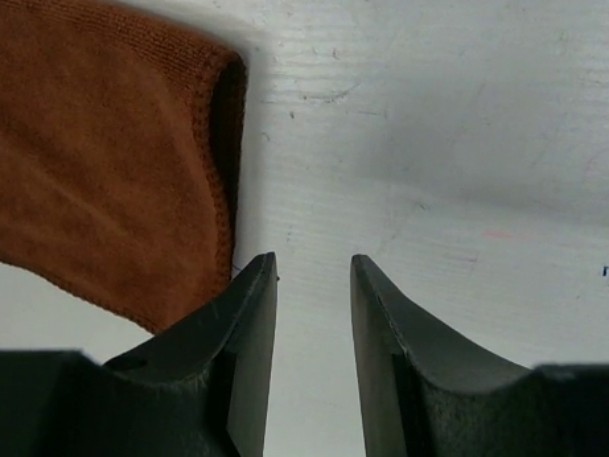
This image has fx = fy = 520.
By my estimate, the towel near (42,130) is 210 mm from the camera.
By my estimate, the point at (165,251) is 221 mm from the camera.
From where the picture was taken, the point at (445,229) is about 176 mm away.
